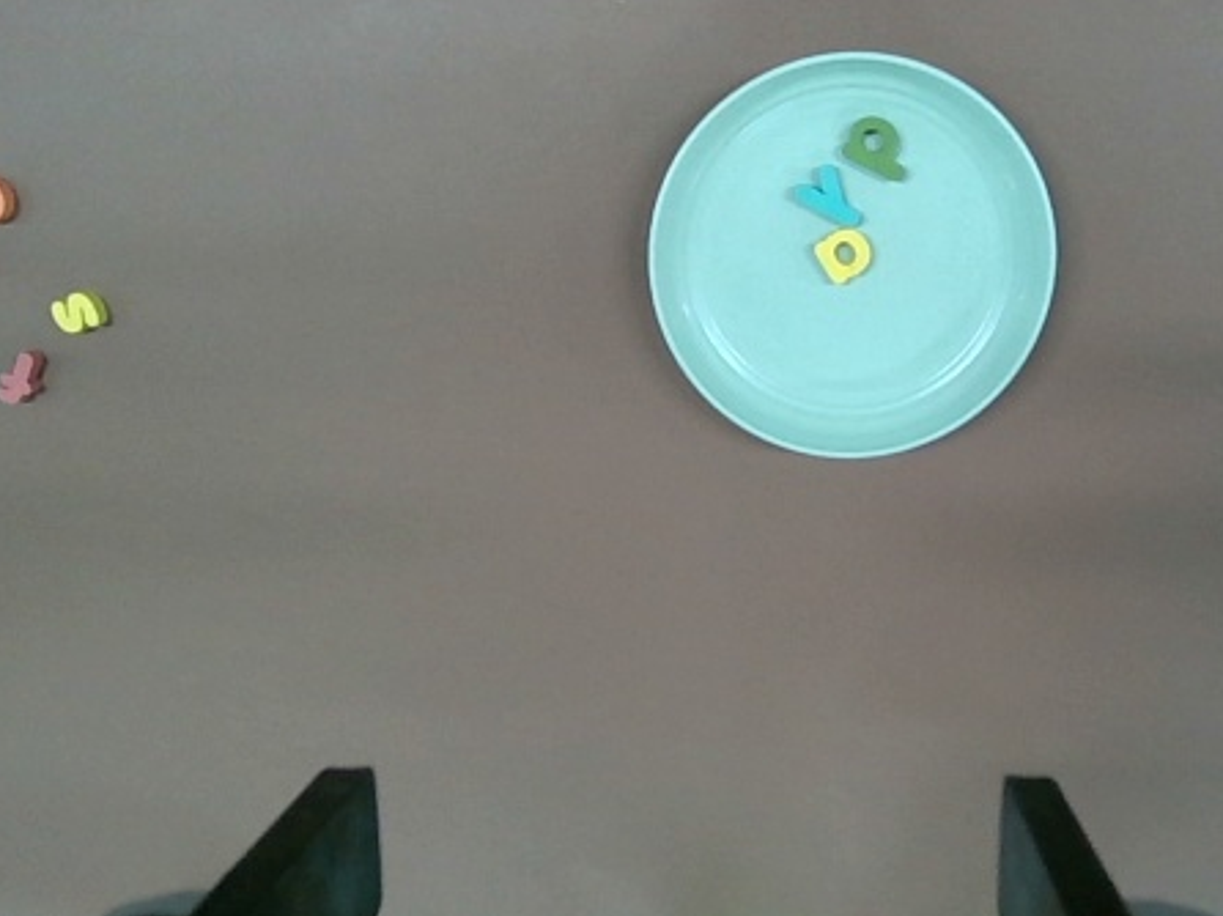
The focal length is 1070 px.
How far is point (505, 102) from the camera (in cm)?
53.1
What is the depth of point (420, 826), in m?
0.651
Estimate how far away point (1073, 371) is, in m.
0.553
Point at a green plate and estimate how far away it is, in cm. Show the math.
Pixel: (955, 338)
Endpoints: (648, 256), (1057, 256)
Apparent size = 1057 - 648 = 409 px
Real size ≈ 20.0 cm
Depth = focal length · real size / apparent size = 1070 · 20.0 / 409 = 52.3 cm
